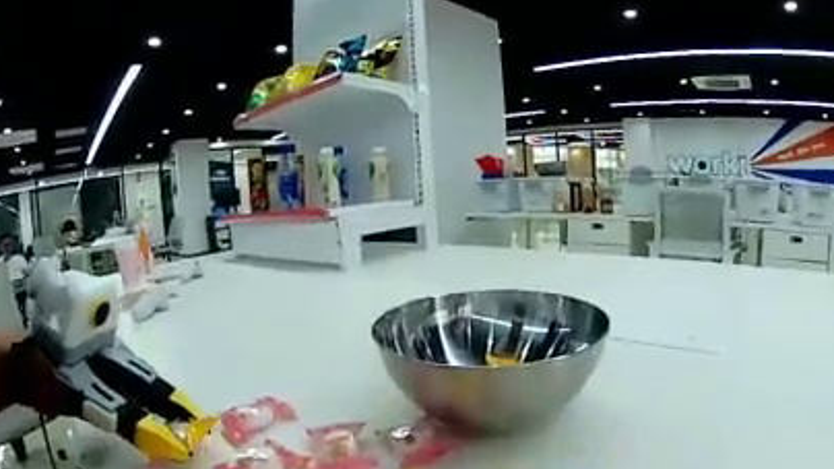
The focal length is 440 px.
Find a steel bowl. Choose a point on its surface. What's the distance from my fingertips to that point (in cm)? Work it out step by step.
Where the fingertips would meet: at (474, 457), depth: about 12.8 cm
Steel bowl: at (457, 337), depth: about 41.8 cm
Forward = object depth - fingertip depth = 41.8 - 12.8 = 29.0 cm
Right of the fingertips: about 0.8 cm
Down from the fingertips: about 0.1 cm
Distance = sqrt(forward^2 + right^2 + down^2) = sqrt(29.0^2 + 0.8^2 + 0.1^2) = 29.0 cm
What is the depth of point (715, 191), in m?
1.910
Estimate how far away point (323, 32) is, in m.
1.517
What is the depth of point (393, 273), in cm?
106.8
